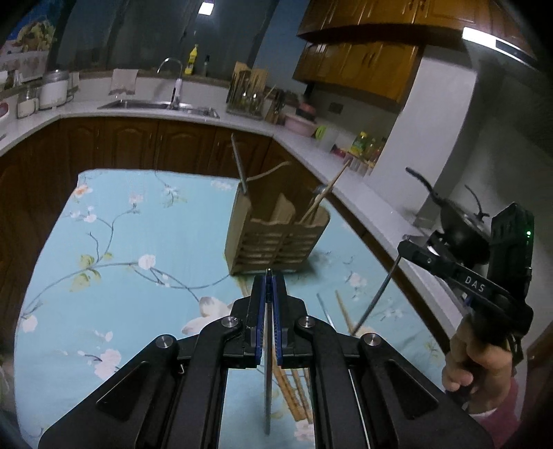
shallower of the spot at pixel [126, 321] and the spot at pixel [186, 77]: the spot at pixel [126, 321]
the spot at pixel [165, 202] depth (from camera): 0.45 metres
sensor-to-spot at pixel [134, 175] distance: 0.49 metres
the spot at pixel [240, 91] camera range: 1.34 metres
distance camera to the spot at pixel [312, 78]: 1.32 metres
